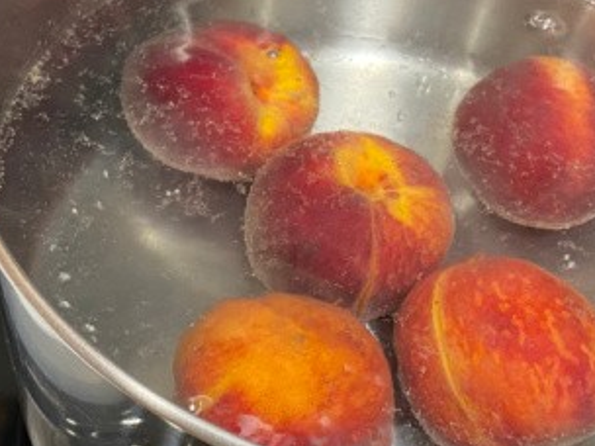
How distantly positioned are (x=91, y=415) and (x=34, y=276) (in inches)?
4.5

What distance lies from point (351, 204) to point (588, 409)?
4.7 inches

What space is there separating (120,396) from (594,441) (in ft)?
0.65

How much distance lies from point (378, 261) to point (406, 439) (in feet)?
0.23

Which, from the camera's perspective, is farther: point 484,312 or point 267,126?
point 267,126

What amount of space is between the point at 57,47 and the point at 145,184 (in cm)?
9

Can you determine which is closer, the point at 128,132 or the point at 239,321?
the point at 239,321

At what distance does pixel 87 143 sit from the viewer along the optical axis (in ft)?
1.70

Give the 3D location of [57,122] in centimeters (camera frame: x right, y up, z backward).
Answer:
(-11, 5, -52)

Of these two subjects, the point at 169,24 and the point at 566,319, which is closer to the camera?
the point at 566,319

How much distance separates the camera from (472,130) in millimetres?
520

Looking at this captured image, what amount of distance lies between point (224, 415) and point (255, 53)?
21cm

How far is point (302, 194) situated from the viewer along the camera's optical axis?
1.49 ft

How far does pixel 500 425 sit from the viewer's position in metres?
0.40

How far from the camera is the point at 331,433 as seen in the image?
0.37m

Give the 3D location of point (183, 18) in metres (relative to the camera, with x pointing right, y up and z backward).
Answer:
(-0.06, 0.10, -0.57)

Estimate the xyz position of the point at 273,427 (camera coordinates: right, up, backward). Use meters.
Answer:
(-0.01, -0.07, -0.37)

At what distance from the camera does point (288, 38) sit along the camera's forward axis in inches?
22.8

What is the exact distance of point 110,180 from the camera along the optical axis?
51 cm

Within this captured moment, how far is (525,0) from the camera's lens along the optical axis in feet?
1.97

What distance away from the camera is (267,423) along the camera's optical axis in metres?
0.37
